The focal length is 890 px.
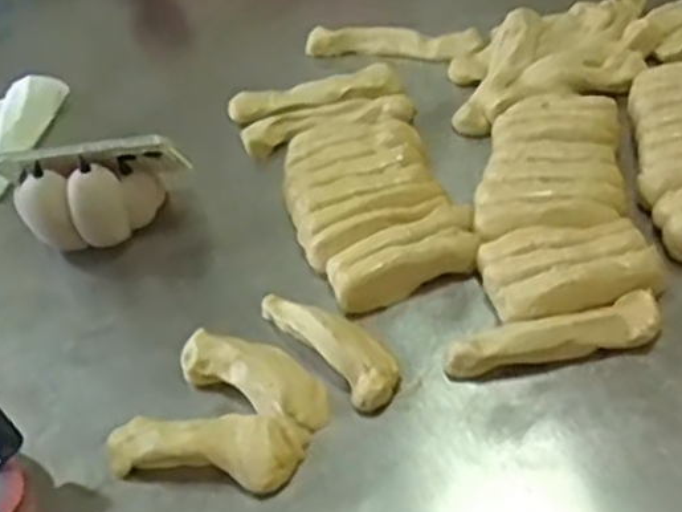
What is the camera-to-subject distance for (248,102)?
0.90 metres

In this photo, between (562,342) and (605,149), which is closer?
(562,342)

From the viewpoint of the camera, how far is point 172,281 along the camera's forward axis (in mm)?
779

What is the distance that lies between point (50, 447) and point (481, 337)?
0.32 metres

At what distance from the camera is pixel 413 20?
3.871 feet

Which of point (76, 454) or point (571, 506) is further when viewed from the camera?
point (76, 454)

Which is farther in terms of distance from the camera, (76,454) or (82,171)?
(82,171)

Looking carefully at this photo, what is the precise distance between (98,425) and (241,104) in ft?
1.24

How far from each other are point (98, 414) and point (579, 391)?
347 mm

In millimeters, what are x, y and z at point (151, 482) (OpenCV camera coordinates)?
(-126, 151, 600)

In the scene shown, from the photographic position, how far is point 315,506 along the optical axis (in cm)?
57.1

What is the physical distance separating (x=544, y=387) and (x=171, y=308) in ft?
1.03

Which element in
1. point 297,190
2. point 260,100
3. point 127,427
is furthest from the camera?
point 260,100

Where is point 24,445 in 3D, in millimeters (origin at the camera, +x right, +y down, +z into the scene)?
(-228, 136, 650)

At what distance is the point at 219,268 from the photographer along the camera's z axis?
0.78m

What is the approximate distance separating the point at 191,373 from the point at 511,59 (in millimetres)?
442

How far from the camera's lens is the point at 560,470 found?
1.832 feet

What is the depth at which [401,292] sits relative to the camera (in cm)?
66.1

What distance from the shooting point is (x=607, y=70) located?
81.4cm

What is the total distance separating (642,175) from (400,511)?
327 millimetres

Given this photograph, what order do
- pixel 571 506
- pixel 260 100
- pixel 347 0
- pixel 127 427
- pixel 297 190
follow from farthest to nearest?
pixel 347 0 > pixel 260 100 > pixel 297 190 > pixel 127 427 > pixel 571 506

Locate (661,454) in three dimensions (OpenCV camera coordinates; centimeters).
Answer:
(20.5, 12.7, 55.8)

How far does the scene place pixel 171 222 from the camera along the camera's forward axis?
2.766 ft
